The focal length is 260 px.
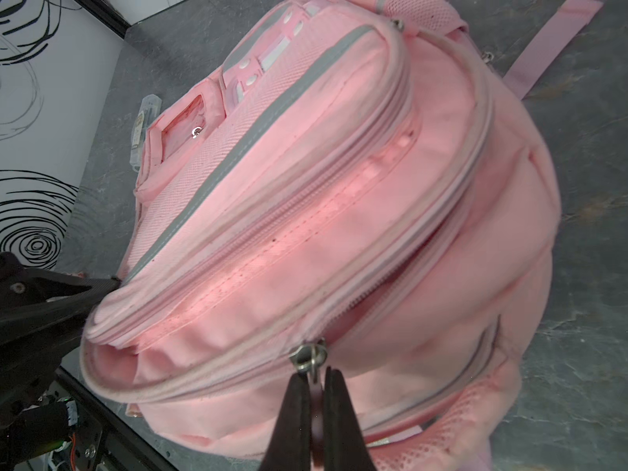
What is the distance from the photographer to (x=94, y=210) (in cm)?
54.6

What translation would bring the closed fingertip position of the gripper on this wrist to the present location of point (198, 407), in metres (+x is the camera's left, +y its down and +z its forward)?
(0.053, 0.025, 0.029)

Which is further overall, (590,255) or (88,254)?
(88,254)

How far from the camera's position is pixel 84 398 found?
428 mm

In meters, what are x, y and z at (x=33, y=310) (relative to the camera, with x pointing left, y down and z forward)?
(0.160, 0.040, 0.150)

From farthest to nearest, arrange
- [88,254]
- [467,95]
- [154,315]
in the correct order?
[88,254], [154,315], [467,95]

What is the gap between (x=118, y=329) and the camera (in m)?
0.146

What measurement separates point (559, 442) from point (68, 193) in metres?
0.916

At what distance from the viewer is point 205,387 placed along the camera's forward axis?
4.57 inches

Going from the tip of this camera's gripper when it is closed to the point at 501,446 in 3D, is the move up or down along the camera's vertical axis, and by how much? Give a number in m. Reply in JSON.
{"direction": "down", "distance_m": 0.095}

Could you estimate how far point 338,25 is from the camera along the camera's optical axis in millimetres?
141

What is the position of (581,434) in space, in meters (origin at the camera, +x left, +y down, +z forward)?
(-0.180, 0.125, 0.176)

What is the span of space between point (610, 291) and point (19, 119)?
3.119ft

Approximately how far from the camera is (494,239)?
10.7 cm

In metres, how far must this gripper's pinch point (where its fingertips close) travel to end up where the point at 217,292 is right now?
0.059

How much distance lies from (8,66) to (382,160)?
83.6cm

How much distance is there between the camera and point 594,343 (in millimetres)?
181

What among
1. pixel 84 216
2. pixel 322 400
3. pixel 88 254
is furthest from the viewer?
pixel 84 216

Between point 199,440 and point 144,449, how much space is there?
32.2cm

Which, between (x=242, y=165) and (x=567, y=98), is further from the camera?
(x=567, y=98)

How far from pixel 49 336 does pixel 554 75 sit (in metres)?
0.413

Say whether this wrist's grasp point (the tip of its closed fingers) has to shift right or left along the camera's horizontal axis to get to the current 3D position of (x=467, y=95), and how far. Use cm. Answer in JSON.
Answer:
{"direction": "right", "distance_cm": 6.5}

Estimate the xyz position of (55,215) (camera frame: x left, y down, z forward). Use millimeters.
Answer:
(610, -44, 619)

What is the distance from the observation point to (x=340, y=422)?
0.067 m

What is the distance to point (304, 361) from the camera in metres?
0.090

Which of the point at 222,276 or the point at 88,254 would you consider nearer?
the point at 222,276
